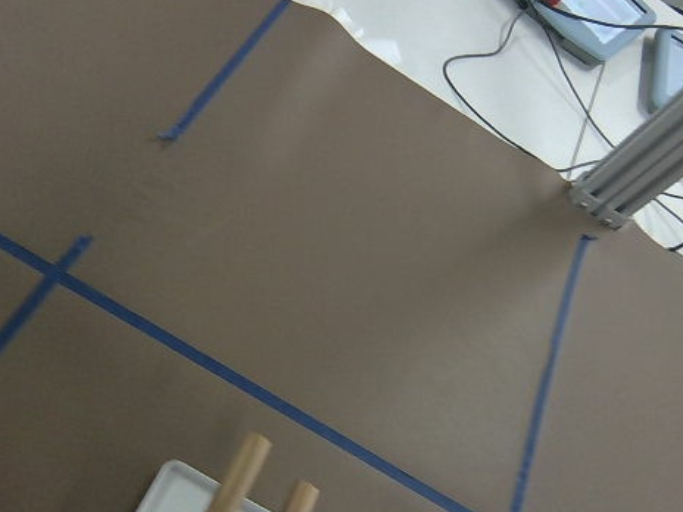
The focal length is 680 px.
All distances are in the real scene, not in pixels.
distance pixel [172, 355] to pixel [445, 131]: 385 millimeters
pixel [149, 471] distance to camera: 464 millimeters
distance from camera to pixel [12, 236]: 511 millimeters
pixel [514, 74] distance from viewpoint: 1000 millimeters
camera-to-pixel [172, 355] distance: 510 millimeters
